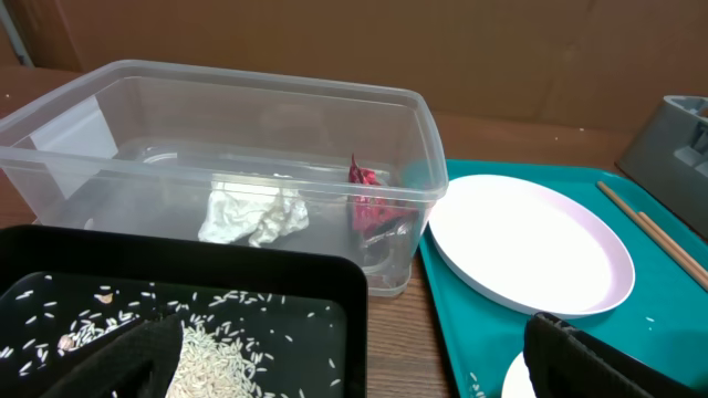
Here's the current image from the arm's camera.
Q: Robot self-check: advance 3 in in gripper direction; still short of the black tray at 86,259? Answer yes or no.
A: yes
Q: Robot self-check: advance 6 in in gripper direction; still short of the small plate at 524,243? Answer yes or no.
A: yes
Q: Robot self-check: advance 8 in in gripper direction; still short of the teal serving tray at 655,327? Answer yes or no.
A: no
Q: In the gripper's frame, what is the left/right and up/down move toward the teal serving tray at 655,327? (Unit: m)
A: It's 0.249 m to the right and 0.153 m down.
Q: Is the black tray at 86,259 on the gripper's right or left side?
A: From what I can see, left.
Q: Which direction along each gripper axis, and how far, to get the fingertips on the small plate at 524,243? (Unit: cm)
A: The hand-frame displacement from the fingertips to the small plate at 524,243 is 16.8 cm to the right, 12.3 cm down and 22.9 cm forward.
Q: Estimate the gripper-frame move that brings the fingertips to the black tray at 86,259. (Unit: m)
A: The hand-frame displacement from the fingertips to the black tray at 86,259 is 0.201 m to the left, 0.085 m down and 0.149 m forward.
